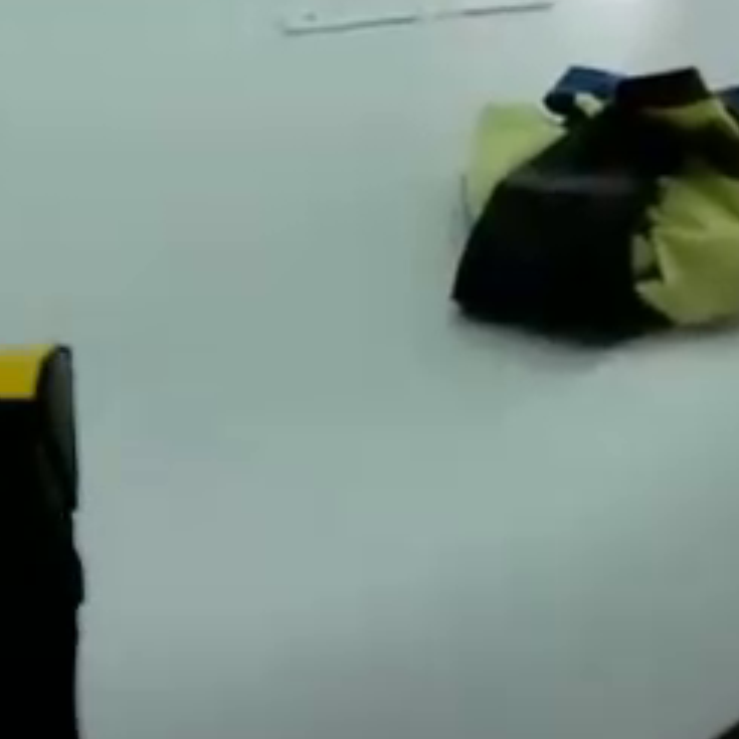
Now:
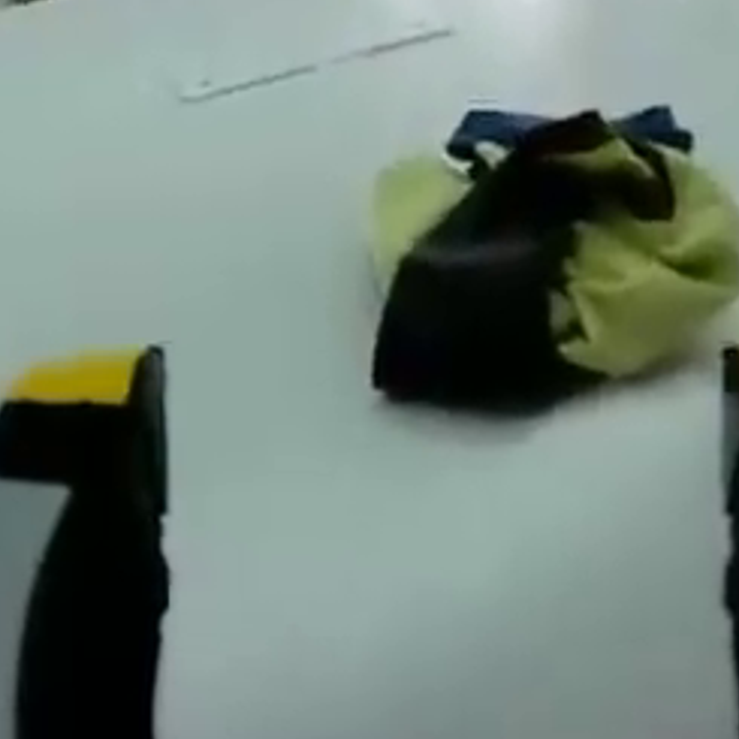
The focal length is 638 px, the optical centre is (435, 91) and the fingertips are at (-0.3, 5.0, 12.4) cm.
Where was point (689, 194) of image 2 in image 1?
out of view
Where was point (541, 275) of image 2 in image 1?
[629, 218]
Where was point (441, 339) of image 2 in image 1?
[531, 258]
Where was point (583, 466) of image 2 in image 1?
[648, 403]
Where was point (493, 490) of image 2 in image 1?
[559, 414]
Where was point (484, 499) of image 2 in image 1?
[547, 420]
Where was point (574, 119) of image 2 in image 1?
[675, 74]
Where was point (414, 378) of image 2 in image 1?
[495, 299]
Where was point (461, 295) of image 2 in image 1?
[559, 220]
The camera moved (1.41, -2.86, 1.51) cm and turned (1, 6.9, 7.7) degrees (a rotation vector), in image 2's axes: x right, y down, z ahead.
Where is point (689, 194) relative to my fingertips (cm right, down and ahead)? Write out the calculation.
In image 1: out of view, so can't triangulate
Depth ≈ 27.6 cm
Right of the camera ≈ 11.8 cm
Down from the camera ≈ 4.8 cm
From the fingertips = (right, down, depth) - fingertips = (11.8, 4.8, 27.6) - (-0.3, 5.0, 12.4) = (12.1, -0.2, 15.2) cm
Between the fingers? no
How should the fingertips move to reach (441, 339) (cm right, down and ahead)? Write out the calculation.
In image 1: (531, 258)
Lens distortion: too large to triangulate
Depth ≈ 24.7 cm
Right of the camera ≈ 0.3 cm
Down from the camera ≈ 10.1 cm
From the fingertips = (right, down, depth) - fingertips = (0.3, 10.1, 24.7) - (-0.3, 5.0, 12.4) = (0.6, 5.1, 12.3) cm
Between the fingers? no
